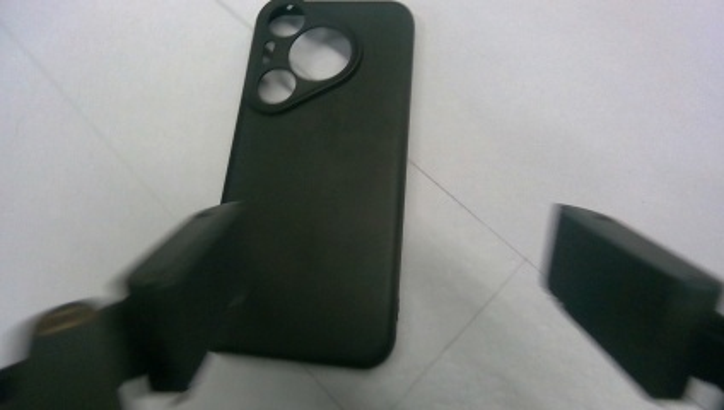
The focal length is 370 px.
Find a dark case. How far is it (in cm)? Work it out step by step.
Pixel: (318, 163)
Edge pixels: (227, 175), (403, 186)
Size in pixels = sqrt((403 - 227)**2 + (186 - 175)**2) = 176 px
Real size ~ 7.7 cm
Depth = focal length * real size / size in pixels = 370 * 7.7 / 176 = 16.2 cm
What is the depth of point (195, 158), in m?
0.175
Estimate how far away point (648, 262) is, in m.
0.064
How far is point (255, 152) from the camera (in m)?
0.164
